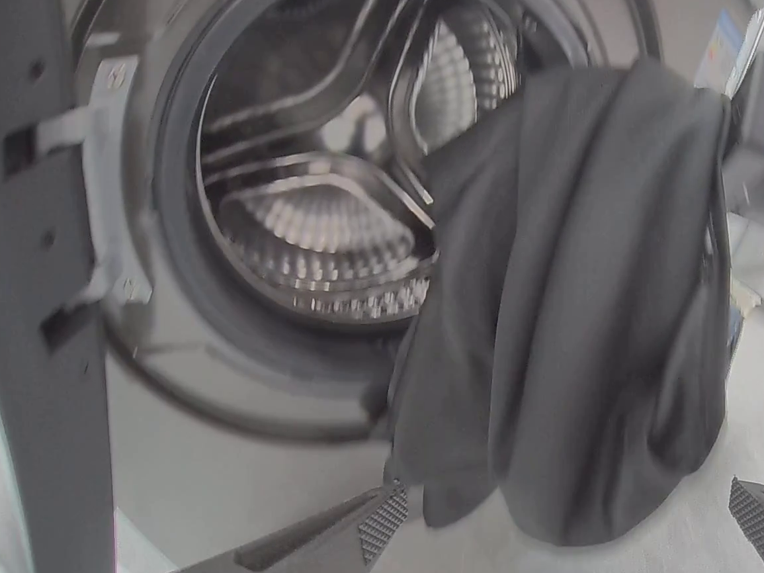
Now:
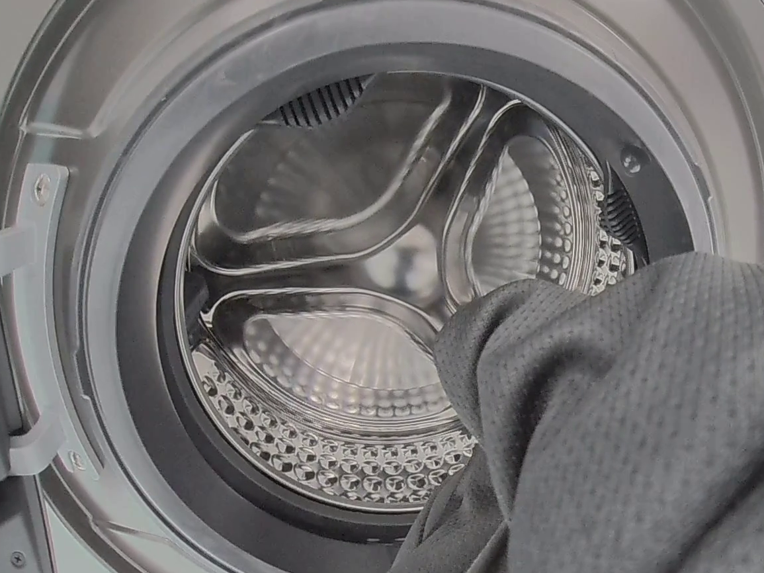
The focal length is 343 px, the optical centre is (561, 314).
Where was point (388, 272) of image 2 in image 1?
[342, 139]
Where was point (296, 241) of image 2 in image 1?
[261, 120]
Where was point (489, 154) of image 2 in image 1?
[424, 25]
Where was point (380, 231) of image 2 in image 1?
[331, 103]
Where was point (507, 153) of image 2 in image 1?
[442, 23]
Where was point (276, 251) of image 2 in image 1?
[245, 132]
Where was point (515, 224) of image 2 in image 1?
[453, 91]
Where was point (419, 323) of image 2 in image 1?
[373, 180]
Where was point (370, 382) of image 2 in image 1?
[335, 240]
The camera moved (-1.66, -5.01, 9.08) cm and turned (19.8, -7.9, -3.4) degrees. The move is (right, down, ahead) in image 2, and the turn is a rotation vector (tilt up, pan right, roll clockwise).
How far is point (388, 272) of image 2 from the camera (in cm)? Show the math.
Match in image 1: (342, 139)
Lens distortion: too large to triangulate
Depth ~ 36.7 cm
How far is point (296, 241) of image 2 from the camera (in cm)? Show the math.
Match in image 1: (261, 120)
Lens distortion: too large to triangulate
Depth ~ 31.0 cm
